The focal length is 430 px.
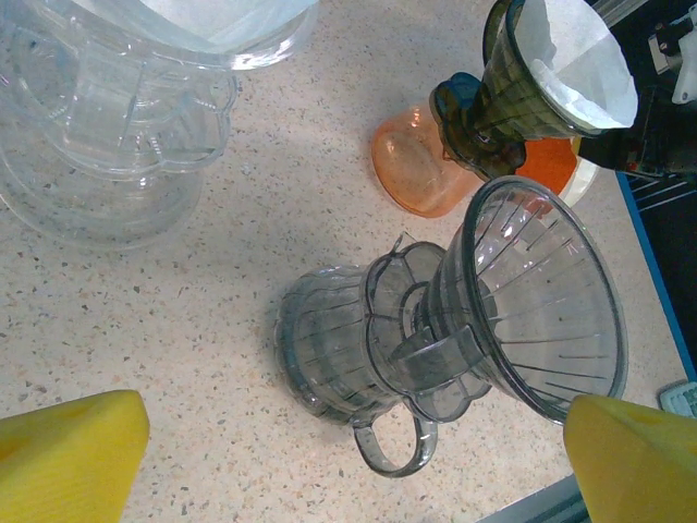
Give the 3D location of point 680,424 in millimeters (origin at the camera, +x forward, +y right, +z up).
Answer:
(74, 58, -29)

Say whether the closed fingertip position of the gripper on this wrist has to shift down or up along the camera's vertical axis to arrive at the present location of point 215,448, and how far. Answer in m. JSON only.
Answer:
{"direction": "down", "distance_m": 0.074}

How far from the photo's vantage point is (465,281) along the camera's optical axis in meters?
0.148

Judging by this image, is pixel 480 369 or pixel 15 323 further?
pixel 15 323

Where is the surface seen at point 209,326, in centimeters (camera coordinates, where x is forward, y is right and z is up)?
(26.4, -8.7, -4.1)

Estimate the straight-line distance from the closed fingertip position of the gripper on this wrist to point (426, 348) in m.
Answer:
0.062

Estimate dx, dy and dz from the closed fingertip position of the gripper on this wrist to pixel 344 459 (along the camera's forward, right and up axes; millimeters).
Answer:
(192, -4, -100)

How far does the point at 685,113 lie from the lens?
33.1cm

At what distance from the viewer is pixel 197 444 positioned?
0.240 metres

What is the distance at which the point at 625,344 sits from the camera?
19.1 centimetres

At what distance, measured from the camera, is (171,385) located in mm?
242

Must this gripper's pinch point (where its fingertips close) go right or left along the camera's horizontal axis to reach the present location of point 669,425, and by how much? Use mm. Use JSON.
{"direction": "right", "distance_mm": 55}

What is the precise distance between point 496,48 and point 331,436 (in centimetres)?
27.6

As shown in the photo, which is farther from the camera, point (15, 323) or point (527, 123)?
point (527, 123)

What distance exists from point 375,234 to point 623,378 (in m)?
0.219

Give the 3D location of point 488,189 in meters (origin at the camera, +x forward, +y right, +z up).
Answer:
(0.169, 0.056, 0.029)

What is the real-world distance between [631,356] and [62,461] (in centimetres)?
63.5

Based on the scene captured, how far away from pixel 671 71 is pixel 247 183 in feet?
1.163

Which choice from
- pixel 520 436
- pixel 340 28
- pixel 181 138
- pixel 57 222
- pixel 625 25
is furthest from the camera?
pixel 625 25

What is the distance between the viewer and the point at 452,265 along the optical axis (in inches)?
6.26

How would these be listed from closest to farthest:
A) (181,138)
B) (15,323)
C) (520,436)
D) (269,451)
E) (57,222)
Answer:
(181,138) → (15,323) → (57,222) → (269,451) → (520,436)

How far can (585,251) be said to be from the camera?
206 mm

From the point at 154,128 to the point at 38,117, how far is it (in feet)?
0.127

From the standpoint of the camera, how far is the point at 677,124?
33.3cm

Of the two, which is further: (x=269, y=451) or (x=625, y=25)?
(x=625, y=25)

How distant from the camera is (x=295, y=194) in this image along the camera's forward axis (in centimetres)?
33.1

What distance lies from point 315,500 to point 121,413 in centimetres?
22.0
